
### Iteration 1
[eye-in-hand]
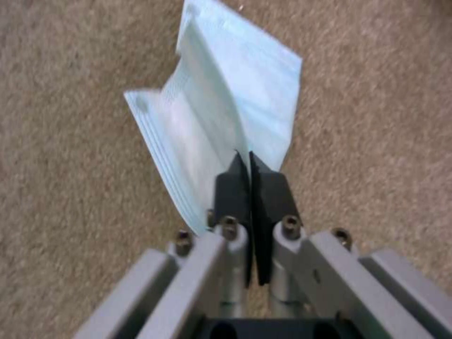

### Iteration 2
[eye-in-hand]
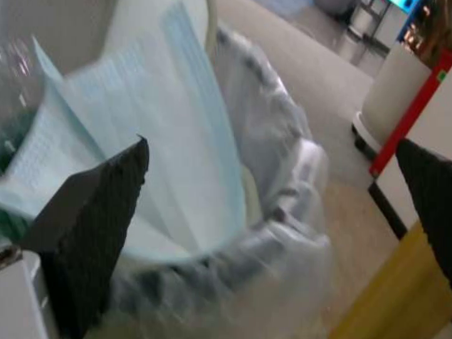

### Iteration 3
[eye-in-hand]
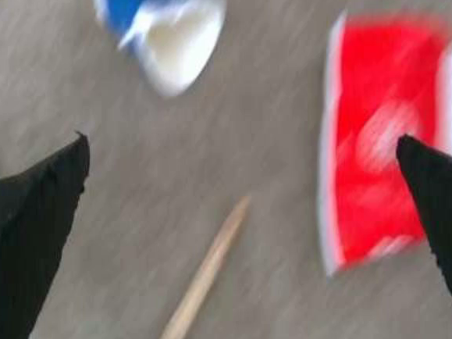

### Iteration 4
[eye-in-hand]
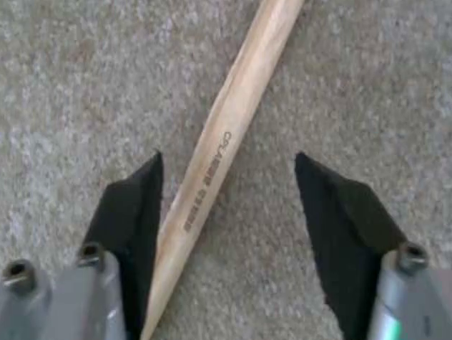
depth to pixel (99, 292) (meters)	0.073
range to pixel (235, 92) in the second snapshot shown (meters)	0.247
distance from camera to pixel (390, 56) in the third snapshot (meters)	0.304
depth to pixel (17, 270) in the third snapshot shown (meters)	0.082
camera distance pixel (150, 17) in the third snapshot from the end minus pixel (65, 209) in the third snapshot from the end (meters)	0.134
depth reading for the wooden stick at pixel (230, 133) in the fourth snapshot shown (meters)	0.140
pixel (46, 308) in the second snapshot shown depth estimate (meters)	0.071
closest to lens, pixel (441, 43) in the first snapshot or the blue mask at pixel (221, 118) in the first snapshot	blue mask at pixel (221, 118) in the first snapshot
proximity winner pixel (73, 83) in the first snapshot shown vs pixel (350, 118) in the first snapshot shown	pixel (73, 83) in the first snapshot shown
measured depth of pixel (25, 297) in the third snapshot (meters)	0.086
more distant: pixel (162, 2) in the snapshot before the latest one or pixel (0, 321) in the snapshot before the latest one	pixel (162, 2) in the snapshot before the latest one
